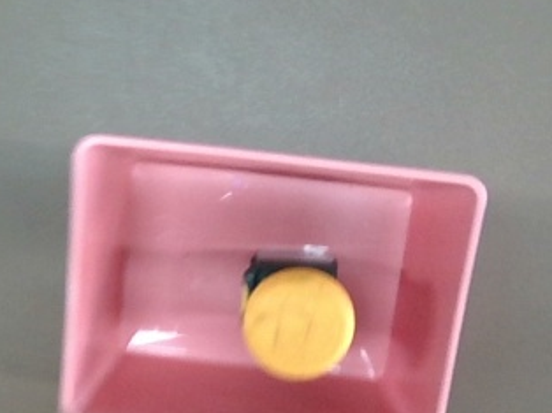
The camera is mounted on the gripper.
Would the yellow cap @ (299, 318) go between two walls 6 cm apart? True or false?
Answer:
true
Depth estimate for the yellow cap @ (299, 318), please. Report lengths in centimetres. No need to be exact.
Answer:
Close to 24 cm.
